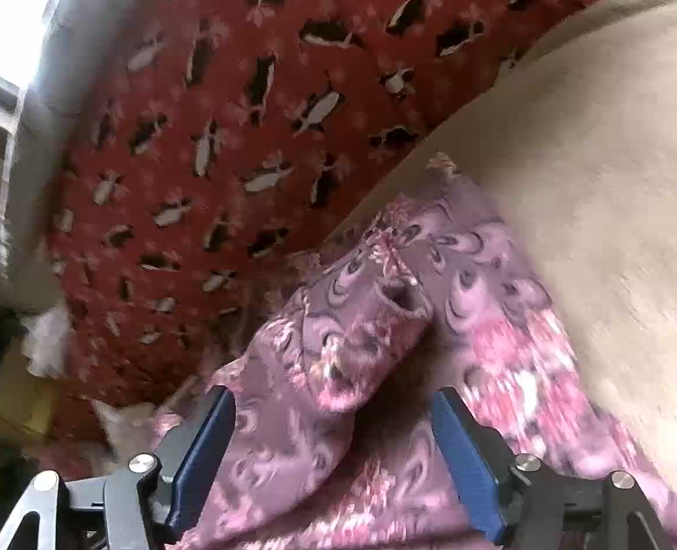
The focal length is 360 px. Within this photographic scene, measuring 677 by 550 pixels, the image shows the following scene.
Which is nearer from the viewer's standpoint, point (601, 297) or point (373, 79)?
point (601, 297)

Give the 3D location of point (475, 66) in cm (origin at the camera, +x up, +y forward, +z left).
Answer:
(18.0, 25.7, -11.9)

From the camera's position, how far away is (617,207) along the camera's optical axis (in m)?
0.115

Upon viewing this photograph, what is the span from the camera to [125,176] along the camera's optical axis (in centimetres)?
30.6

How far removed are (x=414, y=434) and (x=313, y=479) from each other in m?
0.060

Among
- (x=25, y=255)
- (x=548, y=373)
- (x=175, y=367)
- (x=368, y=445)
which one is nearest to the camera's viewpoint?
(x=548, y=373)

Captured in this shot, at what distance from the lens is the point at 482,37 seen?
238 mm

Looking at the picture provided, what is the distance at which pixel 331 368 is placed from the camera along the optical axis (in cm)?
16.0

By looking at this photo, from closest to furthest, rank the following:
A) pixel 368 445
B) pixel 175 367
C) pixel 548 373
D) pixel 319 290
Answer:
pixel 548 373 < pixel 368 445 < pixel 319 290 < pixel 175 367

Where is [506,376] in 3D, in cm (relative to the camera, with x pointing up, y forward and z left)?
(-3.5, 11.2, -5.9)

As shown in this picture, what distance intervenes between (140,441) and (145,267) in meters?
0.313

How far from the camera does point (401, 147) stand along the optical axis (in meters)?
0.311

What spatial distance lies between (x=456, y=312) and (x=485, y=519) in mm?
94

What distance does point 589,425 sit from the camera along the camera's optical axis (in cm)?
8.1

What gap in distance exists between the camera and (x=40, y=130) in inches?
9.73

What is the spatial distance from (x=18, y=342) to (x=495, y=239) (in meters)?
1.170

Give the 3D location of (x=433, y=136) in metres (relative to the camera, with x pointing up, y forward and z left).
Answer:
(0.100, 0.241, -0.069)

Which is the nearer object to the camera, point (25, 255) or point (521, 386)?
point (521, 386)

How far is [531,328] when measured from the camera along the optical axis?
115 mm

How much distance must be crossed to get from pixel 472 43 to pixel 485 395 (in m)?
0.276

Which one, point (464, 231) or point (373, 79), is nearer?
point (464, 231)

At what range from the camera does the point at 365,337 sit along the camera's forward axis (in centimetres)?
15.5

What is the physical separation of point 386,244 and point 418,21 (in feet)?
0.649
